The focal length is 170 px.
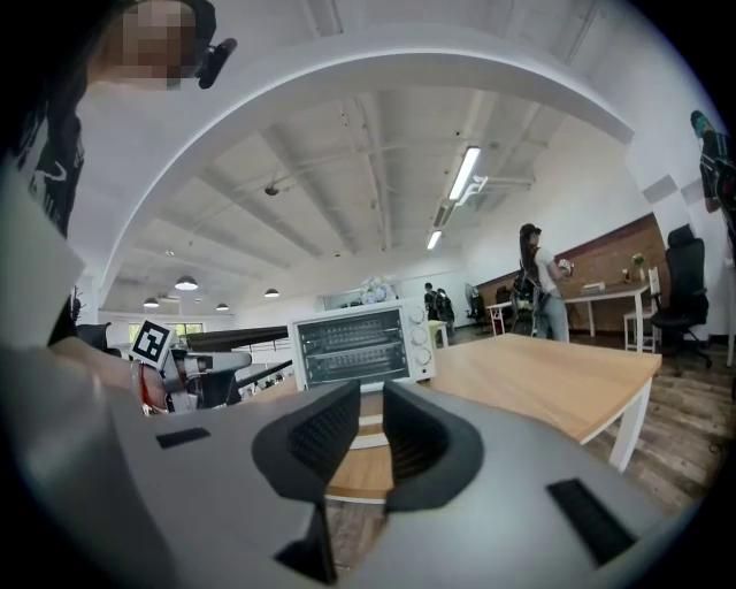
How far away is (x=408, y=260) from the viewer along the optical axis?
6.107 metres

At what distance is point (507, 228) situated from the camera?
3338mm

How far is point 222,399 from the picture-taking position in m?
0.207

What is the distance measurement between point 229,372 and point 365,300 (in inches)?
15.54

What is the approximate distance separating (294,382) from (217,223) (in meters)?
4.958

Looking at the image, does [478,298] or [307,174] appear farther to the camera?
[478,298]

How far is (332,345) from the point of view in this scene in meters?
0.532

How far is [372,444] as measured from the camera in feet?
0.845

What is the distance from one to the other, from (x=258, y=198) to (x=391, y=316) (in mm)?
4260

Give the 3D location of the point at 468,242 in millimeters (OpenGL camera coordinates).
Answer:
(3333, 1883, -5342)

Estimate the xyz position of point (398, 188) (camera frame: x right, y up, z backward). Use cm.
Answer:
(58.4, 233.8, -333.8)

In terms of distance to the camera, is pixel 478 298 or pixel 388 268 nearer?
pixel 478 298

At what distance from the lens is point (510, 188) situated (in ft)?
8.649

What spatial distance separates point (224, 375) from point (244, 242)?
594.2cm

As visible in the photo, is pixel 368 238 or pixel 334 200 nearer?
pixel 334 200

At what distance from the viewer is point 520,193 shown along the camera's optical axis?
103.21 inches

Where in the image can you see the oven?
(358,342)

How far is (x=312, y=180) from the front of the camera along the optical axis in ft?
9.153
